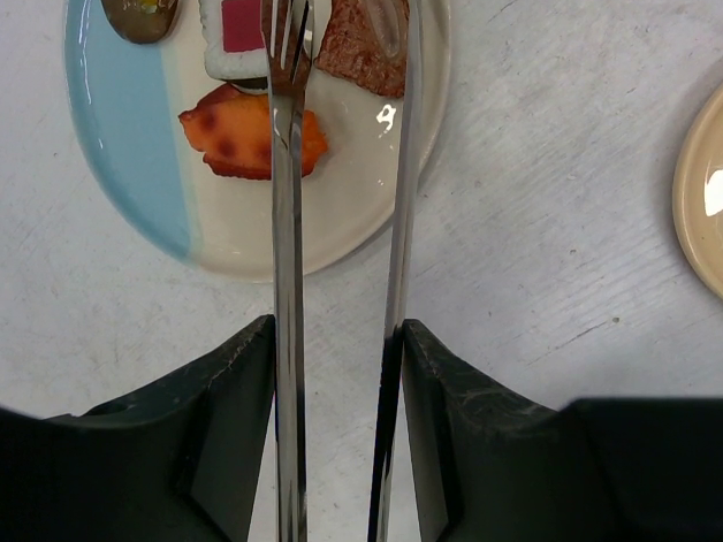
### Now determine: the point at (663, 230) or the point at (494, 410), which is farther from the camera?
The point at (663, 230)

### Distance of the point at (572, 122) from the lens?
185 mm

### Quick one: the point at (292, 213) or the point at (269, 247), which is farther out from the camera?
The point at (269, 247)

